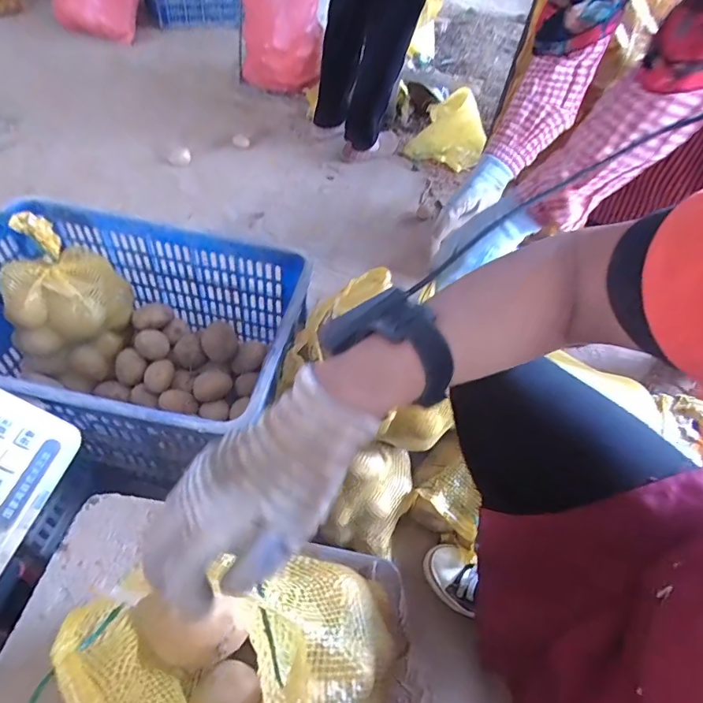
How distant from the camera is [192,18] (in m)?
2.237

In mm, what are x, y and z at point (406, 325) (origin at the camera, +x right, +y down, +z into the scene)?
(33, -15, 274)

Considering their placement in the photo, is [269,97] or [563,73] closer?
[563,73]

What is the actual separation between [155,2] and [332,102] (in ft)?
4.303

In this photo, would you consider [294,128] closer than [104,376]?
No

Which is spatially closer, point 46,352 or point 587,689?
point 587,689

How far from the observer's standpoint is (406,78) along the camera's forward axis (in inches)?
61.07

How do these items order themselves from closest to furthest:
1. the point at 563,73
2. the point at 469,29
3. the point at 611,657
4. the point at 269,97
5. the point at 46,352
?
the point at 611,657, the point at 563,73, the point at 46,352, the point at 269,97, the point at 469,29

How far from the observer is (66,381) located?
80.2 centimetres

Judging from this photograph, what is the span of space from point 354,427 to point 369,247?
1077 millimetres

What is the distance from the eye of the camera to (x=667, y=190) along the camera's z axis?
774 millimetres

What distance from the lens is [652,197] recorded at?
0.784m

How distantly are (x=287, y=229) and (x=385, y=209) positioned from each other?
311mm

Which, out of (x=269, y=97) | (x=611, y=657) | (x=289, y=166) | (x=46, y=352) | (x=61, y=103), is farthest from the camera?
(x=269, y=97)

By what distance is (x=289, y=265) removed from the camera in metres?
0.768

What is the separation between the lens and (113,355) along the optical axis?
83.0cm

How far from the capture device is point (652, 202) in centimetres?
79.6

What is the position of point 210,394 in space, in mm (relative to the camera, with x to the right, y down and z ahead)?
(-256, 78, 833)

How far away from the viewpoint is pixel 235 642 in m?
0.368

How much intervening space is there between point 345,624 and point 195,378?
1.906 ft

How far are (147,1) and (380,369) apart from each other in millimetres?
2671

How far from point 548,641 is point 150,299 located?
836 mm

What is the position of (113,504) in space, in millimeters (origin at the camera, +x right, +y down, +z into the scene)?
(-255, 164, 493)
